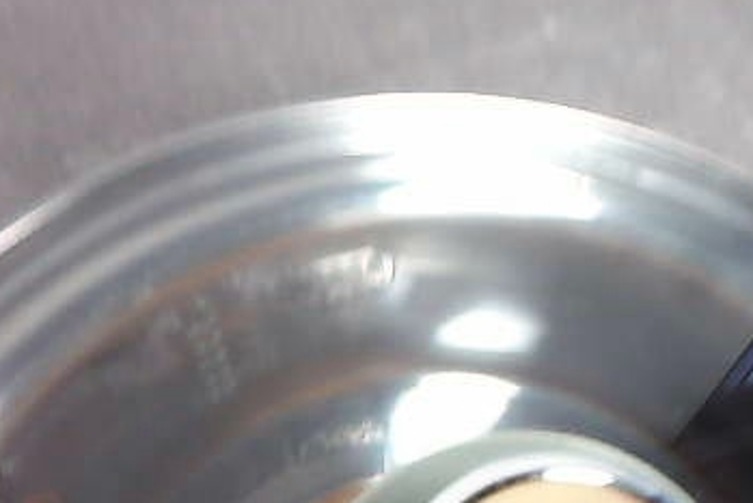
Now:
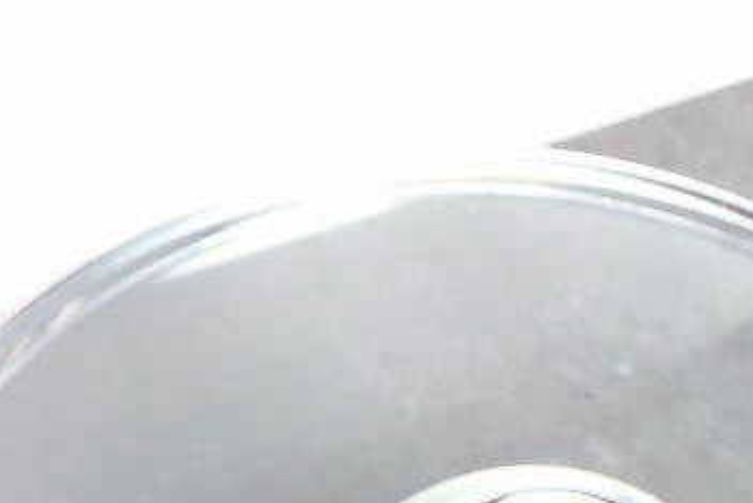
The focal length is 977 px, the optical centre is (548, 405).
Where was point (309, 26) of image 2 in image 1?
out of view
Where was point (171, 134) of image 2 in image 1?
out of view
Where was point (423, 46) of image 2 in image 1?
out of view
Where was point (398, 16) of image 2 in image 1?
out of view
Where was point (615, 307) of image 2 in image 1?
out of view
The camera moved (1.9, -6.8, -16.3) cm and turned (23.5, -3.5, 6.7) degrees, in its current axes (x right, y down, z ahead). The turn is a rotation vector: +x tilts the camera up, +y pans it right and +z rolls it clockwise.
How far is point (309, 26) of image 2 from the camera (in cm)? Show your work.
In image 1: out of view, so can't triangulate
Depth by eye ≈ 71.9 cm
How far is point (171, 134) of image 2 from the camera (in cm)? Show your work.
In image 1: out of view, so can't triangulate
Depth by eye ≈ 70.6 cm
